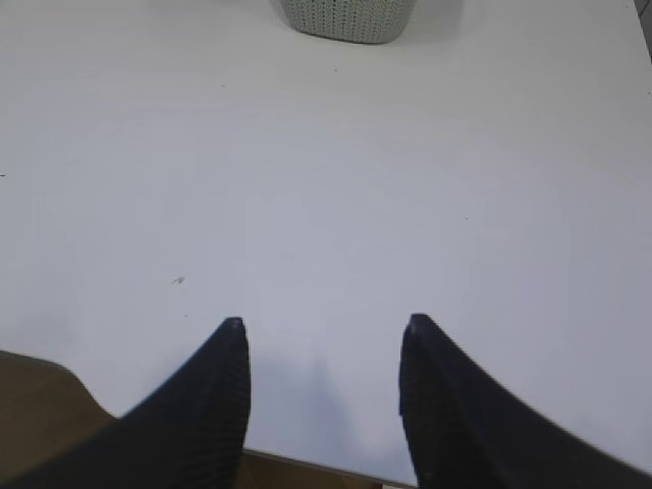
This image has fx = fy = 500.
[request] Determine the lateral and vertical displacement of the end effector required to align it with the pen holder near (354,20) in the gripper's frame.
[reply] right by 1.5 inches; up by 2.0 inches
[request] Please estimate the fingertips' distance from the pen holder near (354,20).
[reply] approx. 16.8 inches
